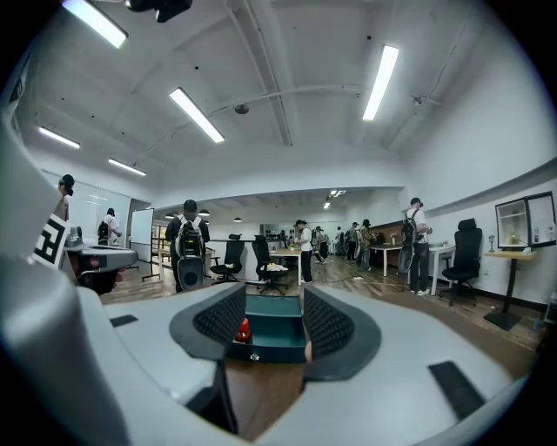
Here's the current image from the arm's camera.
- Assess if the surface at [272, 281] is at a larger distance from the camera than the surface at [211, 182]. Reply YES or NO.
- NO
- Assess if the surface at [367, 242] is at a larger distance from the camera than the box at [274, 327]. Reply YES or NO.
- YES
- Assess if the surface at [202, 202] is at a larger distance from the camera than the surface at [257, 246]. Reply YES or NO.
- YES
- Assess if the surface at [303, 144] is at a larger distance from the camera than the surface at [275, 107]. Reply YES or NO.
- YES
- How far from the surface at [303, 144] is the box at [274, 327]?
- 3.50 meters
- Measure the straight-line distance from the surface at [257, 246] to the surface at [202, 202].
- 2.41 meters
